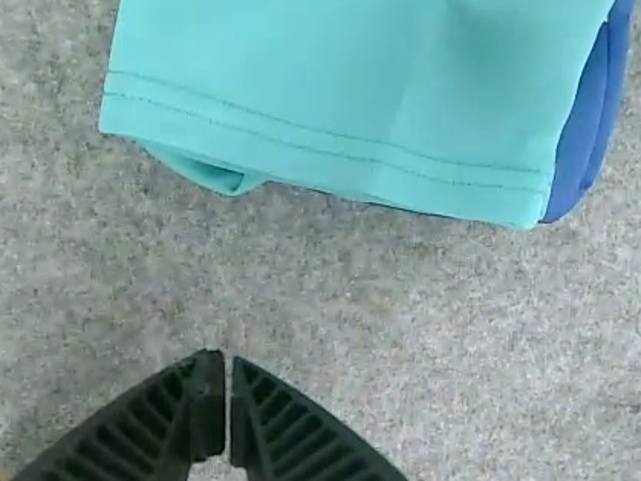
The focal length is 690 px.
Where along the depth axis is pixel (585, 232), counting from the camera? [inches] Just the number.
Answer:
11.2
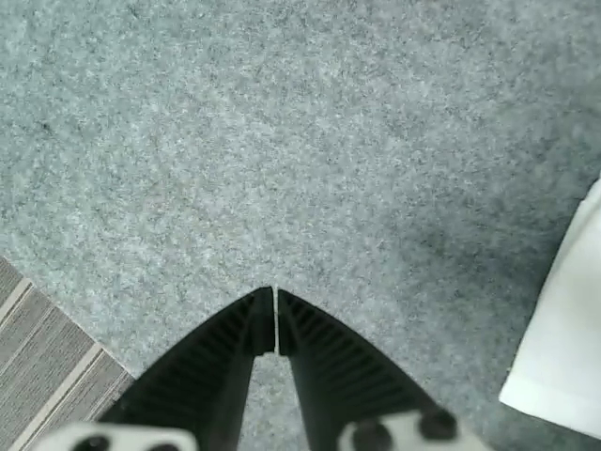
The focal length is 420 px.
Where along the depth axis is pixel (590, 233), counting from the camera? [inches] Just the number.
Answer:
8.1
